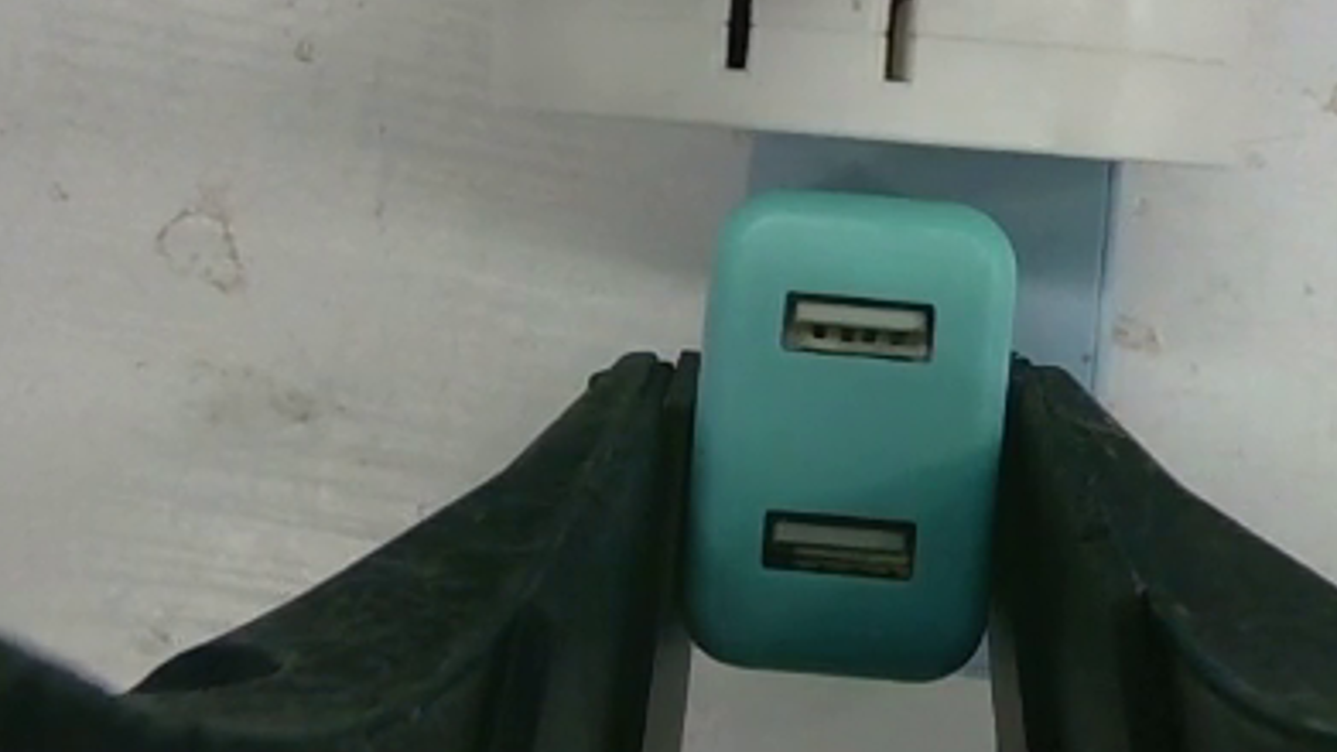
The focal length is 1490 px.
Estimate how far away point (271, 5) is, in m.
0.20
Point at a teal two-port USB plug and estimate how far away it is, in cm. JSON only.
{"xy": [856, 295], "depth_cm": 12.5}
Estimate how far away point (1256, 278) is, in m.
0.20
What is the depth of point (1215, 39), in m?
0.13
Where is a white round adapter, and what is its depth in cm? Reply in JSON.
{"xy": [870, 39], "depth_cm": 12.6}
